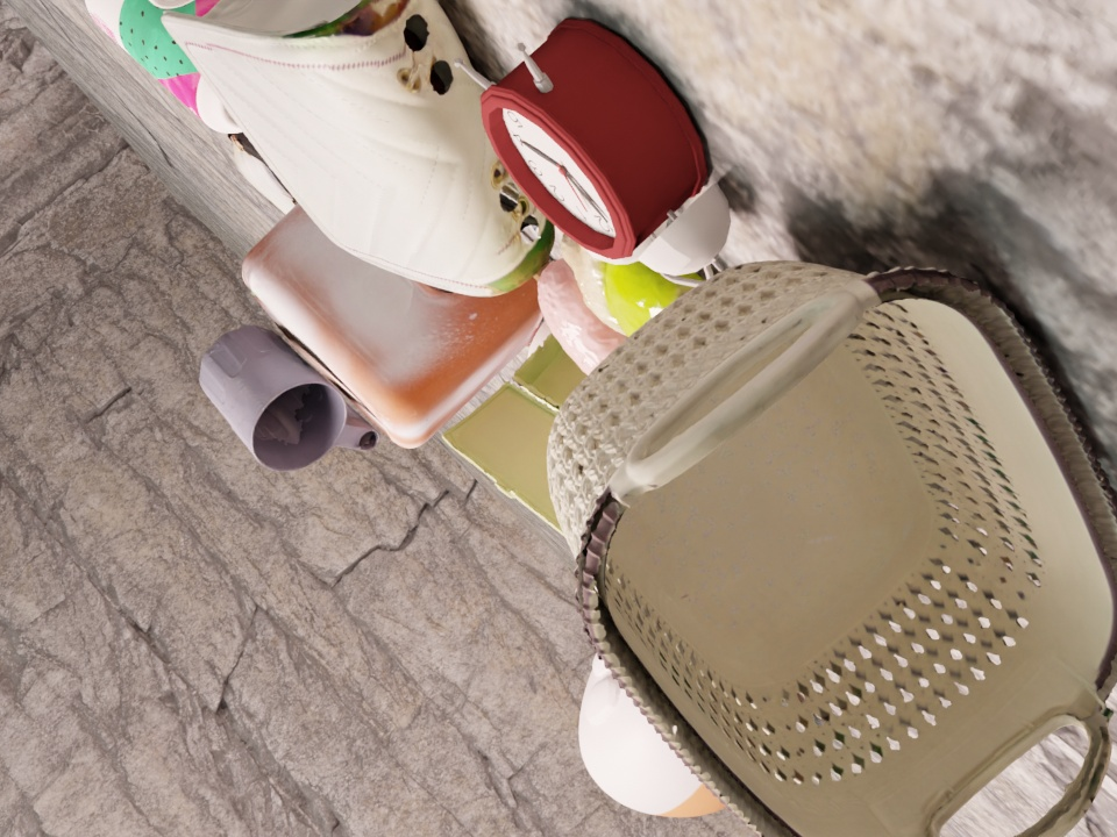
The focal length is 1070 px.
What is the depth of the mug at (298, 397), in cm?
89.1
